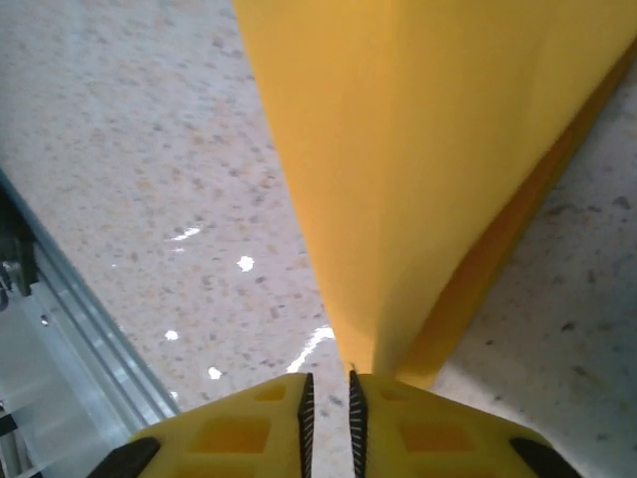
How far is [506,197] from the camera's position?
7.9 cm

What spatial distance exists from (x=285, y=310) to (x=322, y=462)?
56 millimetres

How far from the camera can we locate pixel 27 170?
283mm

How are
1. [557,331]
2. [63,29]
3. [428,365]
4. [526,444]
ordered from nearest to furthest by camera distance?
1. [526,444]
2. [557,331]
3. [428,365]
4. [63,29]

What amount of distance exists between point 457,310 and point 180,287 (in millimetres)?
125

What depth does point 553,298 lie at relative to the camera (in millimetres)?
80

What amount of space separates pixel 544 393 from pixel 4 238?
1.285 feet

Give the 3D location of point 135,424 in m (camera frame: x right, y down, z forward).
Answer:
(-0.118, 0.119, 0.274)

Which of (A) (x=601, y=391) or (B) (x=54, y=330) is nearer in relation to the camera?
(A) (x=601, y=391)

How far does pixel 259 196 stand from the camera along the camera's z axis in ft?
0.427

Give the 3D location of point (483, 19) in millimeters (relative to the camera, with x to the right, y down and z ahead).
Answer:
(29, -38, 73)

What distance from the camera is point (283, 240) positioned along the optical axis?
12.8cm

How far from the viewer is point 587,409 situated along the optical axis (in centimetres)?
8.1

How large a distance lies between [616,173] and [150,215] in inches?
6.55

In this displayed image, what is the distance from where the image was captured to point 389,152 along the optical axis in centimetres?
9.3

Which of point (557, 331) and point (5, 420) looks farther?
point (5, 420)

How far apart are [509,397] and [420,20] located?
81 millimetres

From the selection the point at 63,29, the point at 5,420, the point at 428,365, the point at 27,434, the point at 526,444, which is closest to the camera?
the point at 526,444

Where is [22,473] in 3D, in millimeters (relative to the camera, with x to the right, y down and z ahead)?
(-476, 376, 688)

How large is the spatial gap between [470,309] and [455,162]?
32 millimetres

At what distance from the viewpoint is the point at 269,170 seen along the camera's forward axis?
0.124 metres

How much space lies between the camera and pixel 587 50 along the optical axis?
6.4 centimetres

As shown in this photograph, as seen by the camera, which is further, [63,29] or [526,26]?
[63,29]
